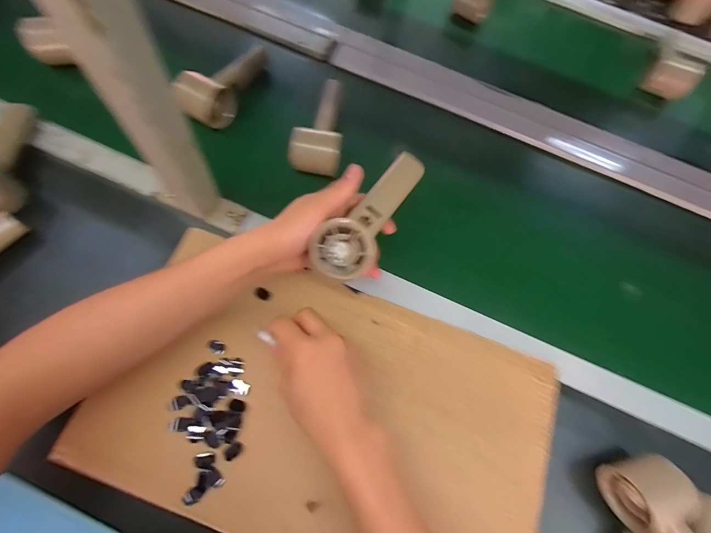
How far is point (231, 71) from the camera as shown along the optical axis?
48.1 cm

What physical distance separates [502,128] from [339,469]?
70.6cm

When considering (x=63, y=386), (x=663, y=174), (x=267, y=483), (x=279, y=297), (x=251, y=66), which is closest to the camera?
(x=63, y=386)

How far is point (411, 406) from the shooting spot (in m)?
0.370

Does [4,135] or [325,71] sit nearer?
[4,135]

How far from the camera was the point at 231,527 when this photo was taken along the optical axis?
0.318m

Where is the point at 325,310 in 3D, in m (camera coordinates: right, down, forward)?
(-0.036, 0.052, 0.397)

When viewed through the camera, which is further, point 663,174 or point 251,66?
point 663,174

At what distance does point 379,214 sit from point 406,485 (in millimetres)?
276

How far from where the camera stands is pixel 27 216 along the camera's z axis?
420 millimetres

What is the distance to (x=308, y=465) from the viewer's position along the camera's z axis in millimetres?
349

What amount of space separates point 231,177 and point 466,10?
51.5 centimetres

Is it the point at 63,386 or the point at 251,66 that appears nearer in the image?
the point at 63,386

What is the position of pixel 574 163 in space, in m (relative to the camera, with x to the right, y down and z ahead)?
(0.455, -0.215, 0.709)

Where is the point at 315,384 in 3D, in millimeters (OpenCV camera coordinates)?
(-35, 103, 297)

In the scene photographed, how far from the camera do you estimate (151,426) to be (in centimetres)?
34.5

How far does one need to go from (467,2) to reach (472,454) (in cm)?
71.2

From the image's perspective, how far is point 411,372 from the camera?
383mm

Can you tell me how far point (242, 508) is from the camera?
32.6 cm

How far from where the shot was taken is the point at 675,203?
2.060ft

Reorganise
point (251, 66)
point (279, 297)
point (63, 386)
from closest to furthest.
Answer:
point (63, 386)
point (279, 297)
point (251, 66)

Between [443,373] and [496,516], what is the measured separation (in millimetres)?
143

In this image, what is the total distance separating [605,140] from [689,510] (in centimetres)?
60.6
